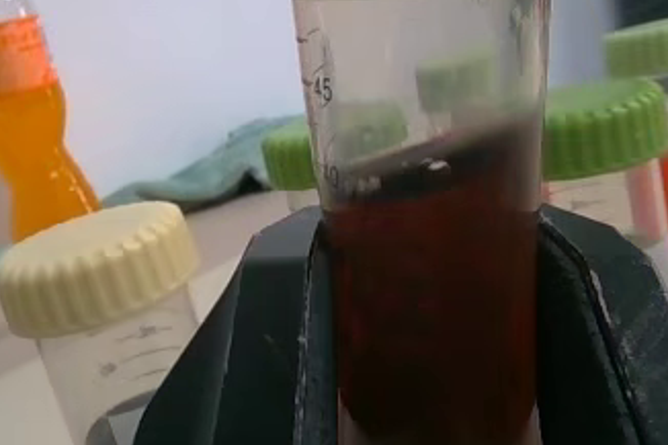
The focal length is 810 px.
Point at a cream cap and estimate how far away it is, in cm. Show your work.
Position in the image: (87, 271)
Endpoints: (0, 302), (190, 238)
Size in the image = √((190 - 0)² + (302 - 238)²) = 200 px
True size ≈ 3.4 cm
Depth = focal length · true size / size in the image = 810 · 3.4 / 200 = 13.8 cm
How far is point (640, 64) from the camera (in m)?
0.208
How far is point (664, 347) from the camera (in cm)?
6.6
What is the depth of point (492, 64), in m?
0.077
